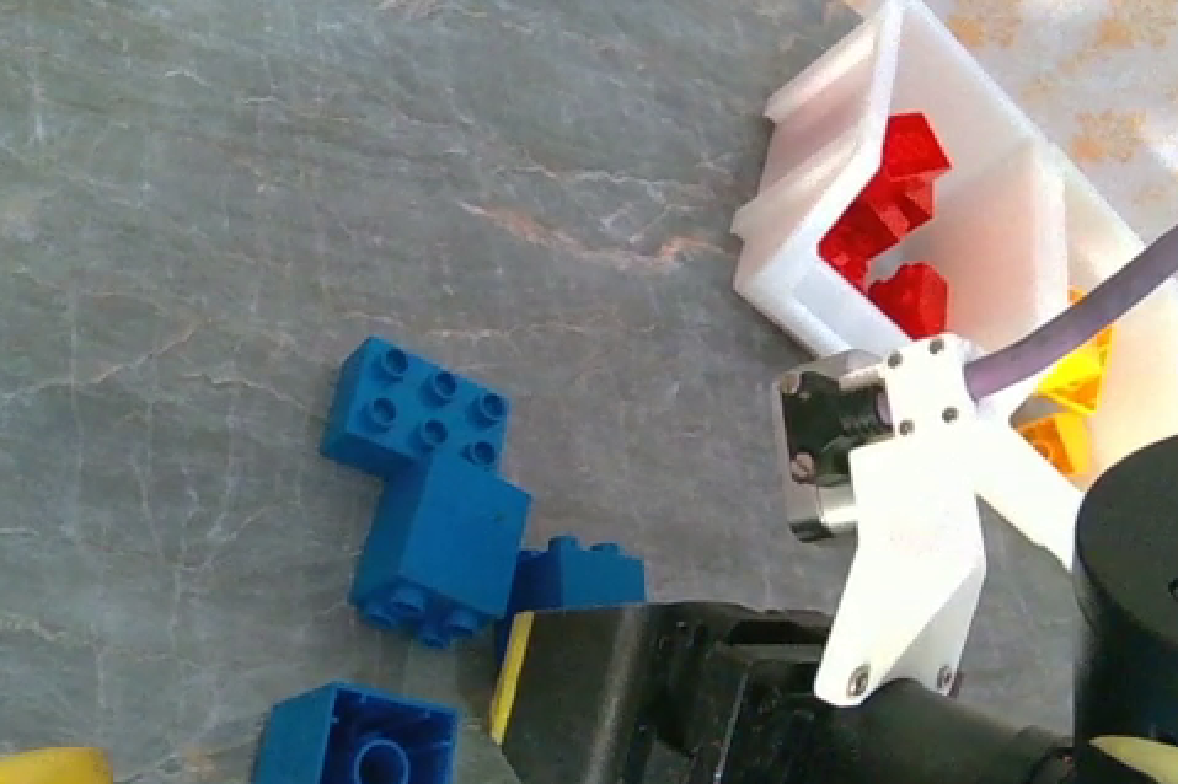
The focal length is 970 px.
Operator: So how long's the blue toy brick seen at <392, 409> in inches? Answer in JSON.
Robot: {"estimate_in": 1.9}
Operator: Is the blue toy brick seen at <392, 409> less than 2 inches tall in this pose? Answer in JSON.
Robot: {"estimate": true}
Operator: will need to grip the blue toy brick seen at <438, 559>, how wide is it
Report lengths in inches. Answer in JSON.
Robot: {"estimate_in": 1.6}
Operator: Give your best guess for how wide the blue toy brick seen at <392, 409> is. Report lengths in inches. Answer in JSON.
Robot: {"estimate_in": 1.2}
